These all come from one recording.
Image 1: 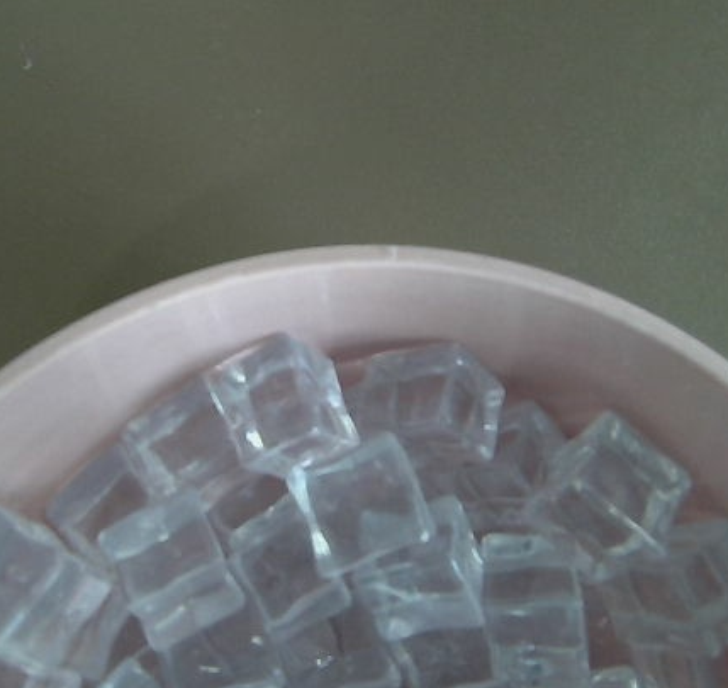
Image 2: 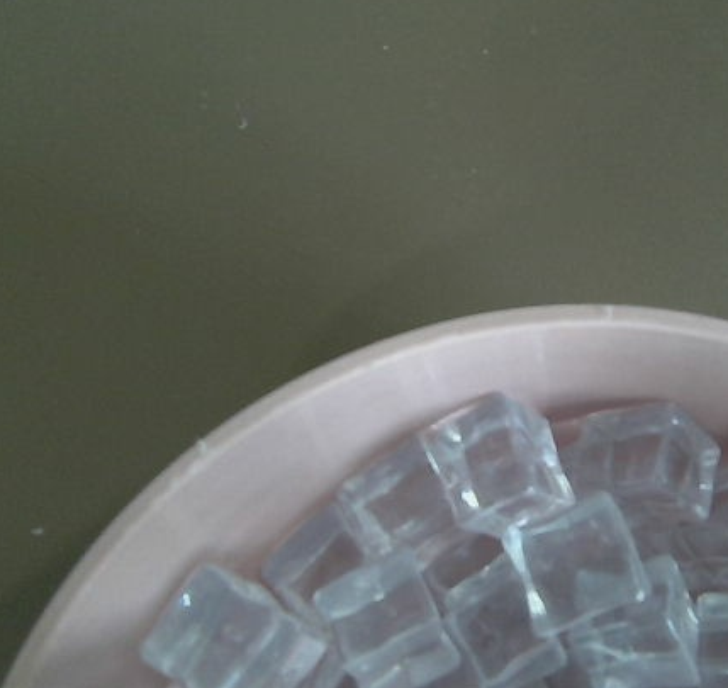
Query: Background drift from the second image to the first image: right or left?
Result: left
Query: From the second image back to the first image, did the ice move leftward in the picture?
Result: yes
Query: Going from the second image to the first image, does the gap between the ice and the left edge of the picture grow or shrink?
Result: shrink
